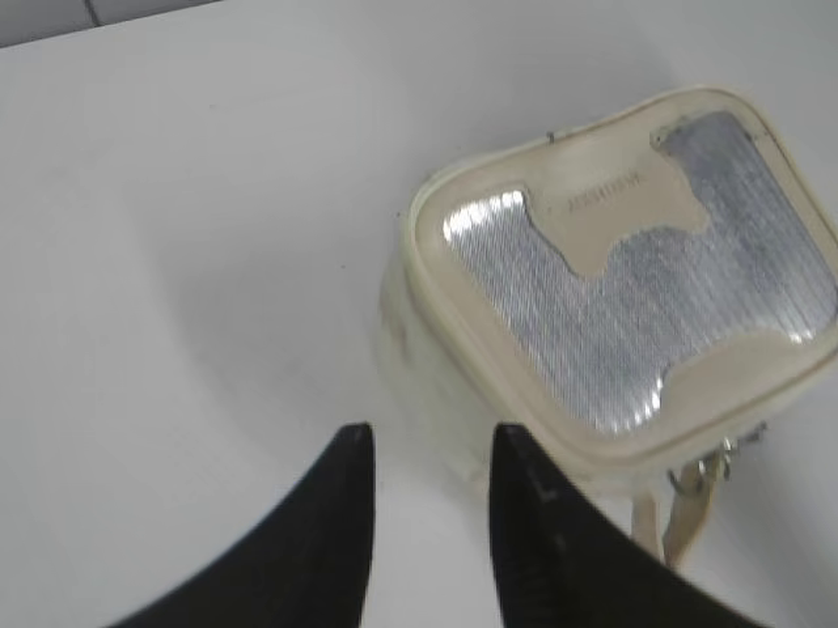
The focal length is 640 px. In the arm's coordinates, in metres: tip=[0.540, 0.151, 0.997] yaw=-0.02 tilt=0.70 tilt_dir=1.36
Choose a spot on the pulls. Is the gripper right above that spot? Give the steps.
Pulls: pixel (716, 462)
Going straight down, the gripper lands at: (355, 500)
Error right in the image ≈ 0.199 m
Error up in the image ≈ 0.023 m
Image right, in the arm's axes = (cos(yaw), sin(yaw)) = (cos(-0.02), sin(-0.02)) = (1.000, -0.020)
Image up, in the arm's axes = (-sin(yaw), cos(yaw)) = (0.020, 1.000)
Move = error right · image right + error up · image up = 0.199 · (1.000, -0.020) + 0.023 · (0.020, 1.000) = (0.199, 0.019) m
Target = tip + move = (0.540, 0.151) + (0.199, 0.019) = (0.739, 0.170) m
Length of the move = √(0.199² + 0.019²) = 0.200 m
Lined up (within 0.02 m)? 0.200 ≥ 0.02, so no
